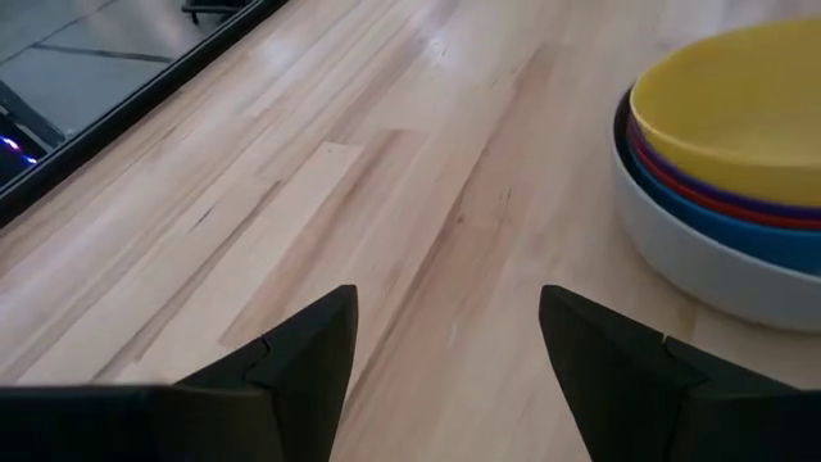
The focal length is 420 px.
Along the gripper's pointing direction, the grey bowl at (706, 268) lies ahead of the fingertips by 0.05 metres.
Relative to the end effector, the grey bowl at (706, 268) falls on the right.
